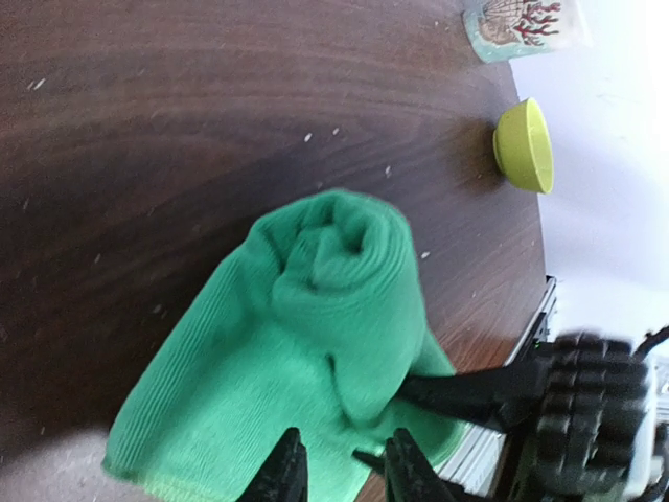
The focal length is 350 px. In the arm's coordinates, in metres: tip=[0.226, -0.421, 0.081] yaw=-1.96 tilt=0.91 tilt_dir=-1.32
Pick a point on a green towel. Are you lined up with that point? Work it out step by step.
Green towel: at (305, 332)
Spot straight below the gripper: (247, 396)
Offset right in the picture ≈ 0.013 m
Offset up in the picture ≈ 0.028 m
Picture right, in the arm's axes = (cos(yaw), sin(yaw)) = (cos(-1.96), sin(-1.96)) = (-0.379, -0.925)
Picture up, in the arm's axes = (-sin(yaw), cos(yaw)) = (0.925, -0.379)
Move = offset right × picture right + offset up × picture up = 0.013 × (-0.379, -0.925) + 0.028 × (0.925, -0.379) = (0.021, -0.023) m
Target = tip + move = (0.226, -0.421) + (0.021, -0.023) = (0.247, -0.444) m
Distance to move = √(0.021² + (-0.023)²) = 0.031 m
Lined up (within 0.02 m)? 0.031 ≥ 0.02, so no
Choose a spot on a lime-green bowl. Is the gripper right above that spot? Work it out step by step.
Lime-green bowl: at (521, 140)
Spot straight below the gripper: (247, 396)
Offset right in the picture ≈ 0.277 m
Offset up in the picture ≈ 0.191 m
Picture right, in the arm's axes = (cos(yaw), sin(yaw)) = (cos(-1.96), sin(-1.96)) = (-0.379, -0.925)
Picture up, in the arm's axes = (-sin(yaw), cos(yaw)) = (0.925, -0.379)
Move = offset right × picture right + offset up × picture up = 0.277 × (-0.379, -0.925) + 0.191 × (0.925, -0.379) = (0.072, -0.329) m
Target = tip + move = (0.226, -0.421) + (0.072, -0.329) = (0.298, -0.750) m
Distance to move = √(0.072² + (-0.329)²) = 0.337 m
Lined up (within 0.02 m)? 0.337 ≥ 0.02, so no
